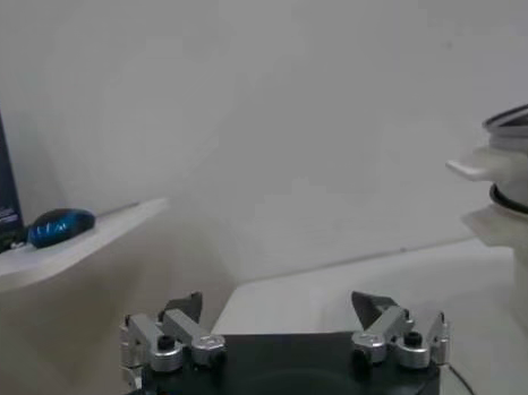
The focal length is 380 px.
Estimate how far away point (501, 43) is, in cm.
57.7
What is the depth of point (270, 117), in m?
0.685
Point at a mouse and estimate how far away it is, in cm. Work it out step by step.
Location: (59, 224)
Opposite edges: (28, 236), (91, 213)
Apparent size = sqrt((91 - 28)^2 + (236 - 213)^2) = 67 px
Physical size: about 8.1 cm
Distance = focal length * physical size / apparent size = 380 * 8.1 / 67 = 45.9 cm
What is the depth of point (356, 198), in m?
0.683
